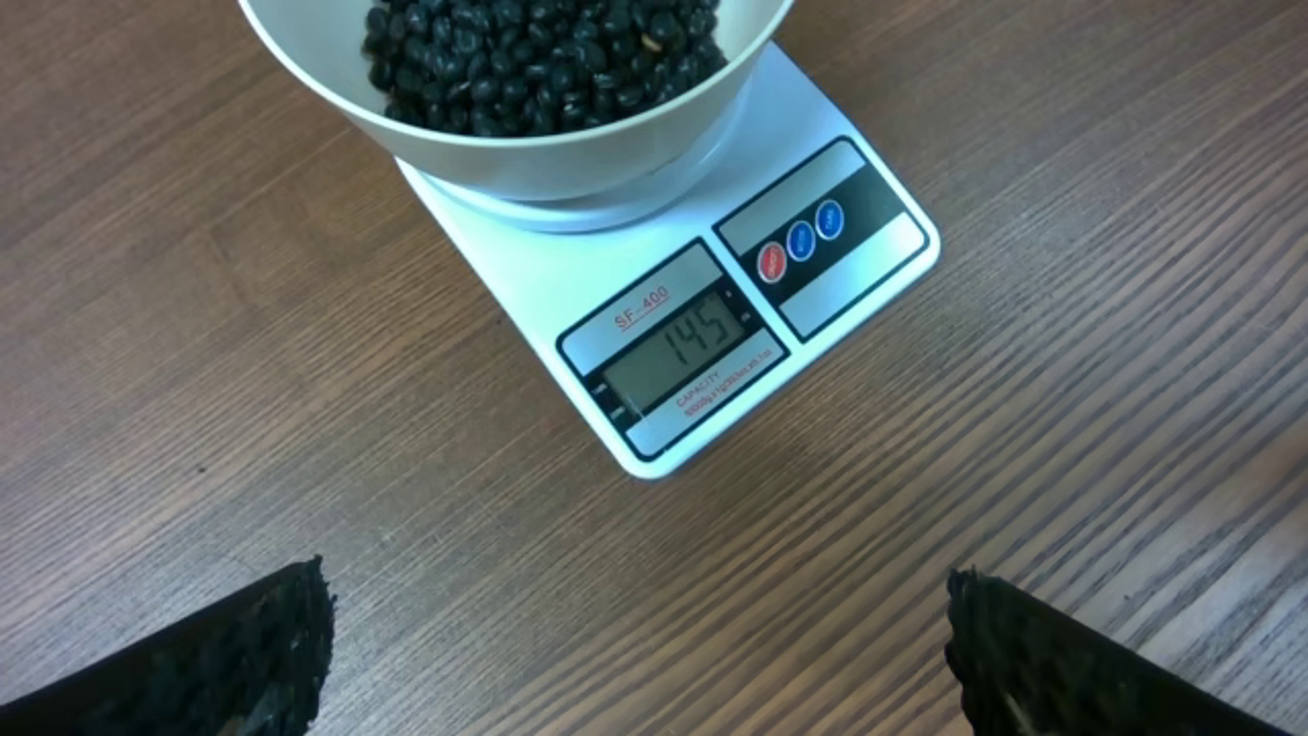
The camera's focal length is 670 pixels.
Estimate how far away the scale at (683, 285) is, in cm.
26.3
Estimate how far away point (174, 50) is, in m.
0.290
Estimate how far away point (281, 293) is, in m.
0.264
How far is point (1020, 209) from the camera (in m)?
0.279
